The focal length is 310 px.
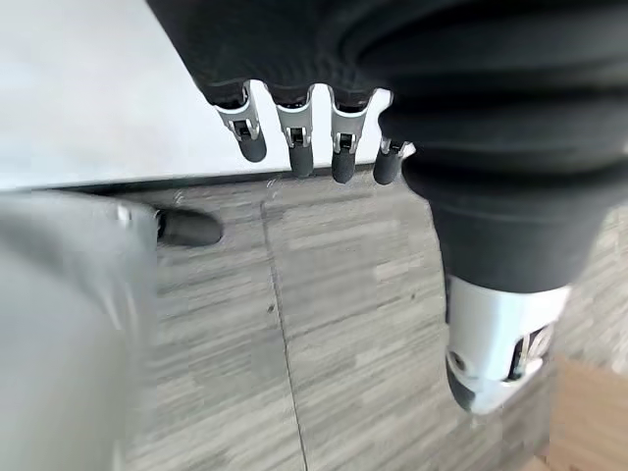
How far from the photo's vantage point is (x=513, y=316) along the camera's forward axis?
0.063m

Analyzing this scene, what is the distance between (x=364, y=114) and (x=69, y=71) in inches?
13.26

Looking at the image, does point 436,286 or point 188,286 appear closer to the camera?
point 188,286

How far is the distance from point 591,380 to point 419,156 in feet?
4.554

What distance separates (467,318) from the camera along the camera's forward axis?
0.072 meters

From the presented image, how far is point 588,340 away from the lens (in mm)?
1276

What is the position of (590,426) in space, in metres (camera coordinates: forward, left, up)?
(1.027, -0.907, -0.584)

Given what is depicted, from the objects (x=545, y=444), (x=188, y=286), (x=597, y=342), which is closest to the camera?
(x=188, y=286)

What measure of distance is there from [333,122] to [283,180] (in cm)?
46.7

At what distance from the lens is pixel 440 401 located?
33.97 inches

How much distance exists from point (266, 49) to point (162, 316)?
21.25 inches

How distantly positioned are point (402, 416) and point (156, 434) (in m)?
0.573

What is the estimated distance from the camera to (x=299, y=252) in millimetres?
632

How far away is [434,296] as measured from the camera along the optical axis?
822 millimetres

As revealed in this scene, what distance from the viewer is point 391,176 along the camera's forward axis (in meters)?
0.164

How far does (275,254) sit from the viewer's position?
0.609 m

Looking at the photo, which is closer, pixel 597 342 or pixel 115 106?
pixel 115 106

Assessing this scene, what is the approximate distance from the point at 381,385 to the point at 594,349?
3.825ft

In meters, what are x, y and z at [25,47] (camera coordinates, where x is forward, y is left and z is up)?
(0.273, 0.268, 0.187)

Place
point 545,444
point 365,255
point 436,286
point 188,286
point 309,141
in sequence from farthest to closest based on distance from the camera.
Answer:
point 545,444 > point 436,286 > point 365,255 > point 188,286 > point 309,141

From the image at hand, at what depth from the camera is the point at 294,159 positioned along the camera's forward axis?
0.189 m

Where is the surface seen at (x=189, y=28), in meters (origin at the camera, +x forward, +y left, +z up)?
(0.072, 0.031, 0.052)

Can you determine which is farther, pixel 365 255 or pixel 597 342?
pixel 597 342
